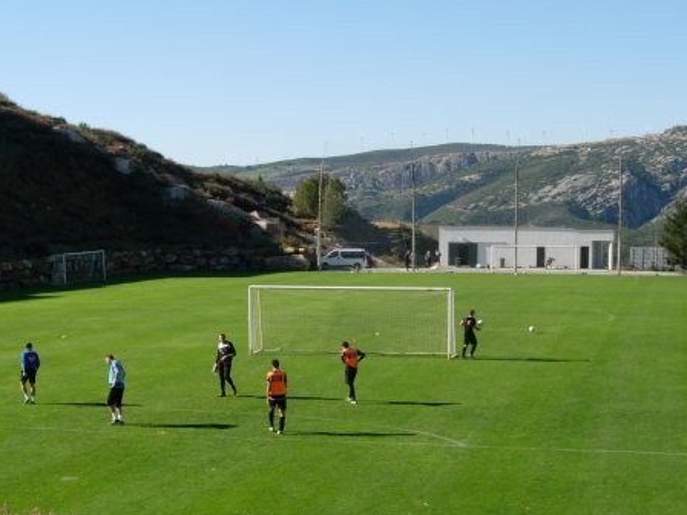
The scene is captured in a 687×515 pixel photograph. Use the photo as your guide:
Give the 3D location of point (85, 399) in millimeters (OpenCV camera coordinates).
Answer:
(-6232, 3418, 27182)

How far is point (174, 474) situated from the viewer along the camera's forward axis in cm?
1979

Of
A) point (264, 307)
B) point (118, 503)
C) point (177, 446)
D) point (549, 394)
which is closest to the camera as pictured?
point (118, 503)

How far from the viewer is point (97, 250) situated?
2722 inches

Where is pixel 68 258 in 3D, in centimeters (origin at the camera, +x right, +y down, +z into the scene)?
(-1591, 4, 6549)

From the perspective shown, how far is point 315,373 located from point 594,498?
14.2 meters

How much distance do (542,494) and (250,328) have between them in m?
19.0

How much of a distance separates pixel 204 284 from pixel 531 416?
39293 millimetres

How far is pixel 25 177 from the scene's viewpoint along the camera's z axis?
7901 centimetres

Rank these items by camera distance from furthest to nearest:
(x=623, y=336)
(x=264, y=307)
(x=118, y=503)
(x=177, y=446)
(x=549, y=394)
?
(x=264, y=307)
(x=623, y=336)
(x=549, y=394)
(x=177, y=446)
(x=118, y=503)

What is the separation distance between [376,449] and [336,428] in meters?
2.27

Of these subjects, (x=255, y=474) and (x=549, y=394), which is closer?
(x=255, y=474)

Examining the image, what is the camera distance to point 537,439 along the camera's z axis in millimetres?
23348

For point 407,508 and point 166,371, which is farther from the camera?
point 166,371

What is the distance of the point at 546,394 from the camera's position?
1124 inches

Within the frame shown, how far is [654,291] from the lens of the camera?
61.6 meters

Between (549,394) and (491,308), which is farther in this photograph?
(491,308)

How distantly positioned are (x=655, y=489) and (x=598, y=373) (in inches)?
503

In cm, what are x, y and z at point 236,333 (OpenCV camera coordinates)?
(-379, 270, 4043)

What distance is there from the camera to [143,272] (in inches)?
2837

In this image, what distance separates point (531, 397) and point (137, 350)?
13772 mm

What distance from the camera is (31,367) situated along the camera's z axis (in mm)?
26174

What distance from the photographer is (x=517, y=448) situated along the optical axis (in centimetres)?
2247
